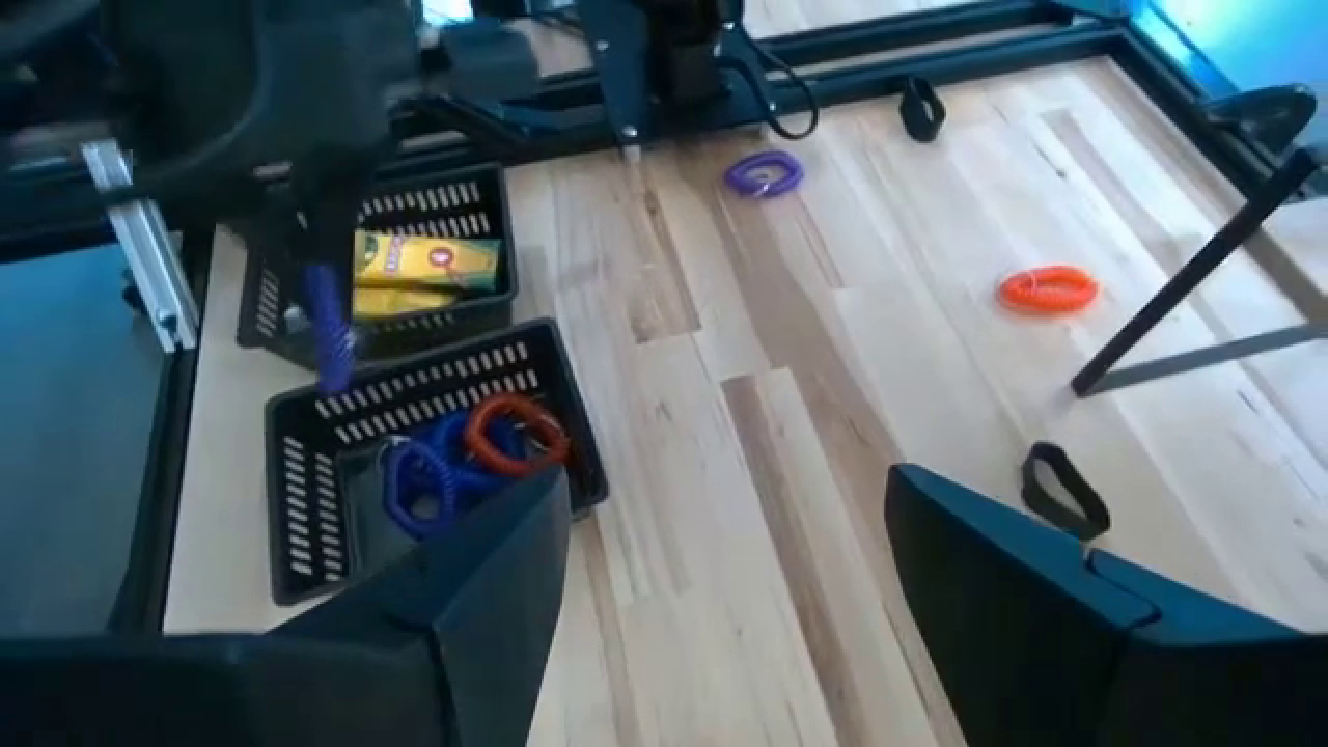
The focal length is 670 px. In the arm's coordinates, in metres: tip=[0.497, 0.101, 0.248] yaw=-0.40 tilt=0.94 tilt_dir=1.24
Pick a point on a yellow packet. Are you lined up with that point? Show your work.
Yellow packet: at (403, 260)
Where the gripper would land if lowered vertically: (744, 700)
Offset right in the image: about -0.201 m
Offset up in the image: about 0.245 m
Image right, in the arm's axes = (cos(yaw), sin(yaw)) = (cos(-0.40), sin(-0.40)) = (0.921, -0.389)
Image up, in the arm's axes = (-sin(yaw), cos(yaw)) = (0.389, 0.921)
Move = offset right * image right + offset up * image up = -0.201 * (0.921, -0.389) + 0.245 * (0.389, 0.921) = (-0.090, 0.304) m
Target = tip + move = (0.497, 0.101) + (-0.090, 0.304) = (0.407, 0.405) m
Length of the move = sqrt((-0.090)^2 + 0.304^2) = 0.317 m
Lined up (within 0.02 m)? 0.317 >= 0.02, so no
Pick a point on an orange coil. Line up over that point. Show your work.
Orange coil: at (1053, 289)
Where the gripper would land if lowered vertically: (744, 700)
Offset right in the image: about 0.212 m
Offset up in the image: about 0.241 m
Image right, in the arm's axes = (cos(yaw), sin(yaw)) = (cos(-0.40), sin(-0.40)) = (0.921, -0.389)
Image up, in the arm's axes = (-sin(yaw), cos(yaw)) = (0.389, 0.921)
Move = offset right * image right + offset up * image up = 0.212 * (0.921, -0.389) + 0.241 * (0.389, 0.921) = (0.289, 0.139) m
Target = tip + move = (0.497, 0.101) + (0.289, 0.139) = (0.786, 0.240) m
Length of the move = sqrt(0.289^2 + 0.139^2) = 0.321 m
Already lined up (within 0.02 m)? 0.321 >= 0.02, so no
